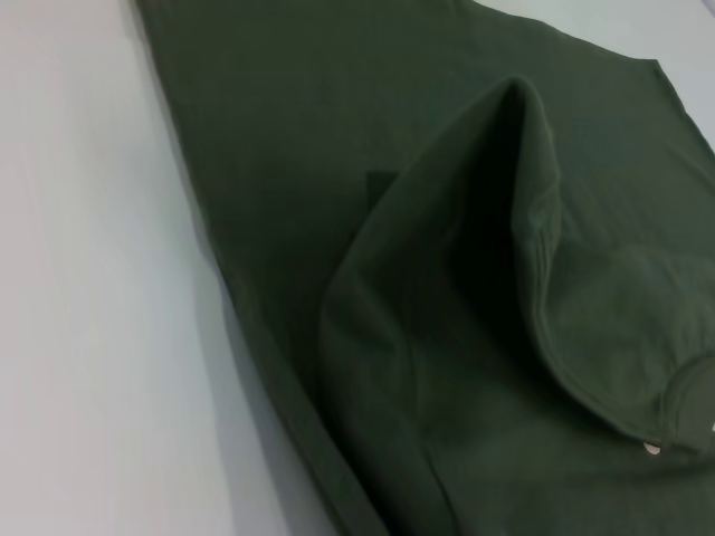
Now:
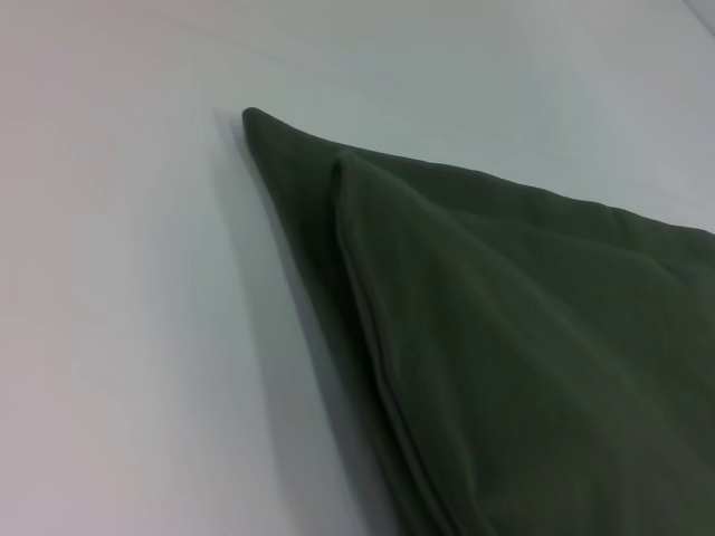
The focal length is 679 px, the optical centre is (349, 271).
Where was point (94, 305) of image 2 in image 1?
out of view
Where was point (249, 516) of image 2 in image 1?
out of view
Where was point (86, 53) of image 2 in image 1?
out of view
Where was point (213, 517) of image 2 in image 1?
out of view
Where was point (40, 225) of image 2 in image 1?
out of view
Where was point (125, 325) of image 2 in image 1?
out of view
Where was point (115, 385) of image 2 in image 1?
out of view
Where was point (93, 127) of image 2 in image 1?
out of view
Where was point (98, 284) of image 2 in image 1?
out of view
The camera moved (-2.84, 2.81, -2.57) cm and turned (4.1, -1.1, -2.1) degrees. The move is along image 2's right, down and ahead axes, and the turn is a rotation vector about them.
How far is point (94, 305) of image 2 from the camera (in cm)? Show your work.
Match in image 1: out of view, so can't triangulate
Depth ≈ 19.7 cm
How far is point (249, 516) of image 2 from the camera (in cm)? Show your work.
Match in image 1: out of view, so can't triangulate
Depth ≈ 18.4 cm
